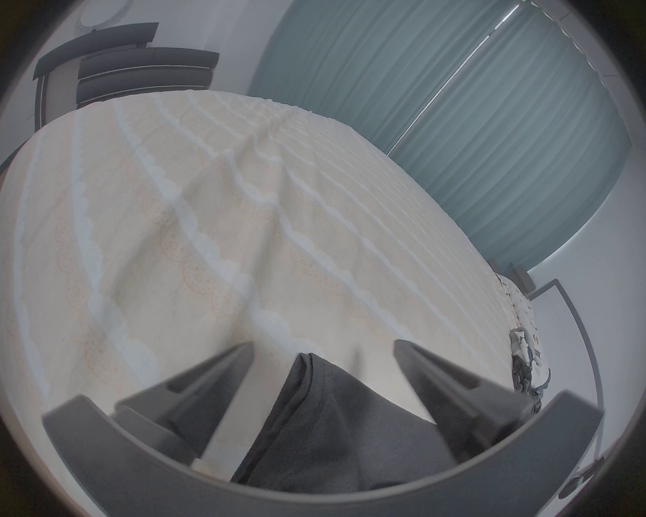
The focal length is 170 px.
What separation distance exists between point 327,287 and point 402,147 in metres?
1.507

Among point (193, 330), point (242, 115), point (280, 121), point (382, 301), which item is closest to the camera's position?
point (193, 330)

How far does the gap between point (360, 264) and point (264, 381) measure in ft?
0.466

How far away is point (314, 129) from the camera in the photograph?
47.2 centimetres

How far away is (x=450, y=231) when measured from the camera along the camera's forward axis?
0.655 m

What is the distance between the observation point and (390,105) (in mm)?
1029

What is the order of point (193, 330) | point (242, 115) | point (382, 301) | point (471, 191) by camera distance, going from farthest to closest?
point (471, 191) > point (242, 115) > point (382, 301) > point (193, 330)

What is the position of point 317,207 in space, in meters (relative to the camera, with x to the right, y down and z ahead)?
(-0.007, -0.063, 0.209)

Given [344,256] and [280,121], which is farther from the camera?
[280,121]

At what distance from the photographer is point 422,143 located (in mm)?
1090

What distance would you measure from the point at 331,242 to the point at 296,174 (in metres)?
0.122

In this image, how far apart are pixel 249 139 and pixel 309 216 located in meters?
0.158

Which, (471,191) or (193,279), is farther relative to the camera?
(471,191)

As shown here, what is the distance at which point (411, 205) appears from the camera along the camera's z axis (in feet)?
1.613

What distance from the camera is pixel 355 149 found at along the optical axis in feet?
1.865

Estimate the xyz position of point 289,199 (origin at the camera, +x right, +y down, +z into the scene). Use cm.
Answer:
(-3.7, -6.6, 18.8)

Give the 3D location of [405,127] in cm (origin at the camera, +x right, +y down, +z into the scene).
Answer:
(64.0, -101.8, 107.9)

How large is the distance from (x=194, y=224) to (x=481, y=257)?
4.662 ft

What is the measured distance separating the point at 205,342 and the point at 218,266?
0.050m

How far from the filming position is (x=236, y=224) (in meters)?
0.134

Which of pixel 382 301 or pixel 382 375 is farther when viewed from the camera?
pixel 382 301

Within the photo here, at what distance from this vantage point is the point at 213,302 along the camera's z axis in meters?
0.095

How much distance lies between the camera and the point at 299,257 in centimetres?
15.1
